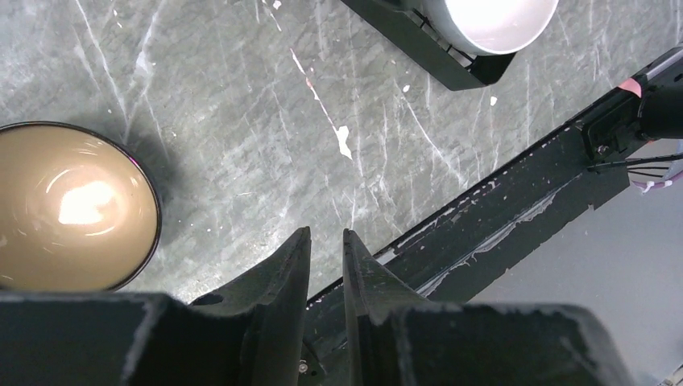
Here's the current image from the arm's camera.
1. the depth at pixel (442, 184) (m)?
0.381
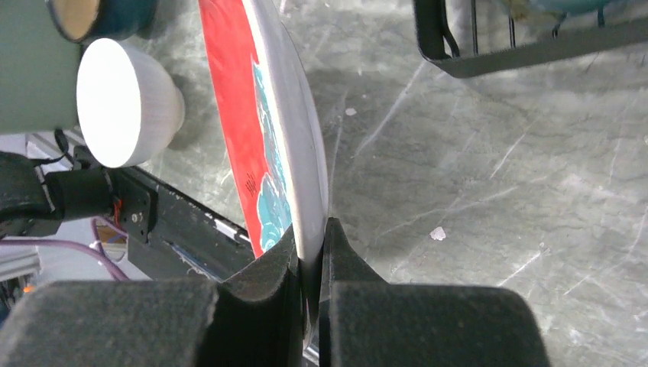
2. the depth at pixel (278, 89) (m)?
0.087
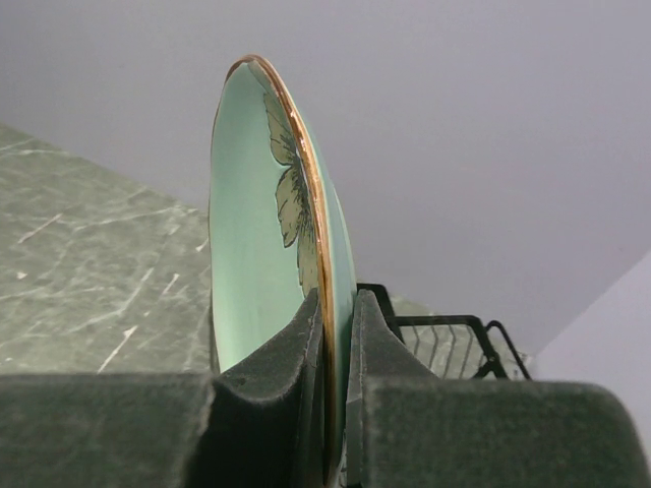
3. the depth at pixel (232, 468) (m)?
0.042
